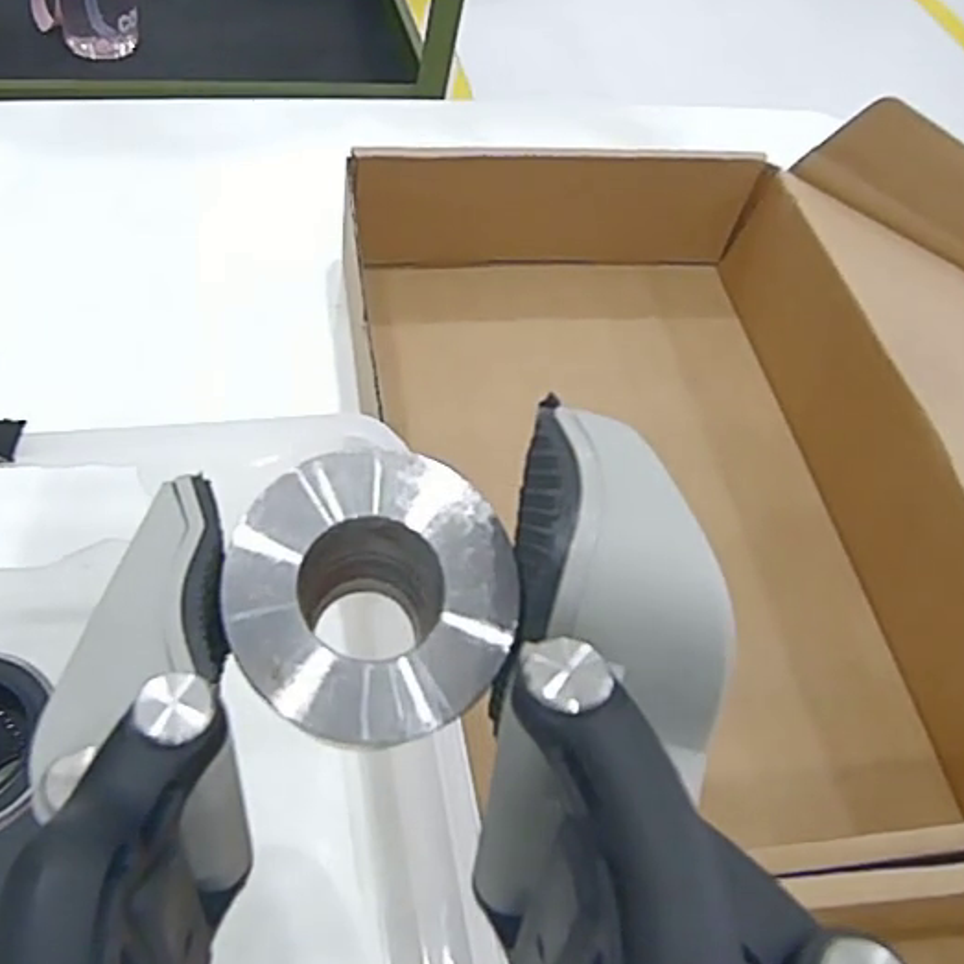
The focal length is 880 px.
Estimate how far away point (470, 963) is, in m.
0.198
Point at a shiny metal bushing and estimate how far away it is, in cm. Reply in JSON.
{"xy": [279, 555], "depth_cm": 11.5}
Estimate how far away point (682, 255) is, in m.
0.474
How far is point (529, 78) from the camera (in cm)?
173.9
